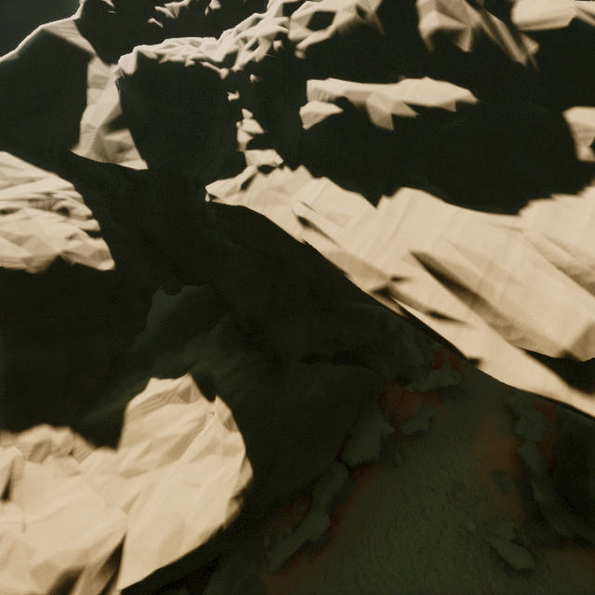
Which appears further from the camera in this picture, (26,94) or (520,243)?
(26,94)

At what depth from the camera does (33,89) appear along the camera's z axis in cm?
1608

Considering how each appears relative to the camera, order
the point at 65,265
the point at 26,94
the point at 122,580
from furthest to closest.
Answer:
the point at 26,94 > the point at 65,265 > the point at 122,580

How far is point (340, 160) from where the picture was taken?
11.1 metres

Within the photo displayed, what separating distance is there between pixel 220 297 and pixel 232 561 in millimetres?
11857

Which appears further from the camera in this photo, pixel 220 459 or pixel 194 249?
pixel 194 249

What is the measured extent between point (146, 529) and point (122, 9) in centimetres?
2642

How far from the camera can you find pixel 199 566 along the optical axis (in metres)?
11.5

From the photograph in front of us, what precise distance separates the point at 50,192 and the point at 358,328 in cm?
1554

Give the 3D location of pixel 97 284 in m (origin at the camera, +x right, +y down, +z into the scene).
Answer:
(-9.15, -0.57, 13.59)

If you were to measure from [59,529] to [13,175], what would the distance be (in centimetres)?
1499

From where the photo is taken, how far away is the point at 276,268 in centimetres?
1357

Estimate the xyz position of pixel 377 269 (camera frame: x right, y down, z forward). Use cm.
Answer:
(218, -77, 805)

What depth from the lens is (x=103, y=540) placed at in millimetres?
9539

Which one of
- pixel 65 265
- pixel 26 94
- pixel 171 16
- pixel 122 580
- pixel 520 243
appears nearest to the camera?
pixel 520 243

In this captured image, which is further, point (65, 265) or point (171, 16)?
point (171, 16)

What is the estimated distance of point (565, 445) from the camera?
52.2 feet

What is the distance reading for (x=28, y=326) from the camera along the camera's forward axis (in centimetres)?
1200

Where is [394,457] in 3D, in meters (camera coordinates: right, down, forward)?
(5.92, 9.78, 18.14)

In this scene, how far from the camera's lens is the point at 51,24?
16328 mm

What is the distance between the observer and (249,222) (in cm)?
1253

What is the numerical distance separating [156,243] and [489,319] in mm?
16658

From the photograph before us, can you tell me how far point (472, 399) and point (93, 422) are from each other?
2507cm
